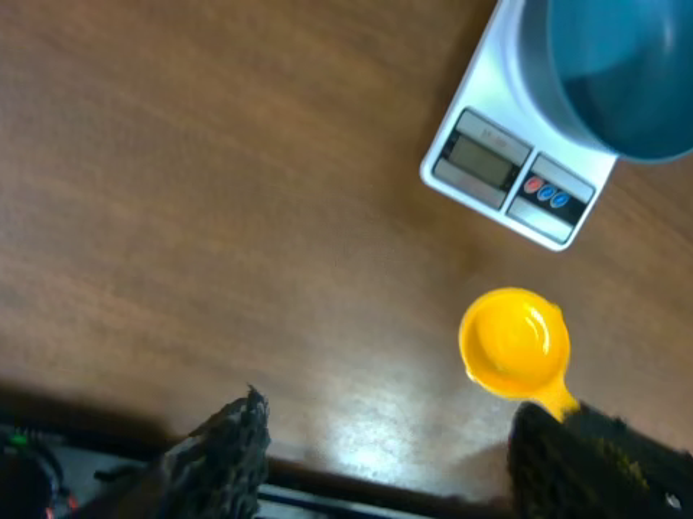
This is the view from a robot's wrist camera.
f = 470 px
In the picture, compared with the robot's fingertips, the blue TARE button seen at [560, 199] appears higher.
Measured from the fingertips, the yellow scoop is 20.6 cm away.
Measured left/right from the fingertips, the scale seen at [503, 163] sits 8.3 cm right.
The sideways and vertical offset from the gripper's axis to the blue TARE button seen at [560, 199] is 13.6 cm right and 5.4 cm down.
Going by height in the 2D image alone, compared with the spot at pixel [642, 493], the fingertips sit higher.
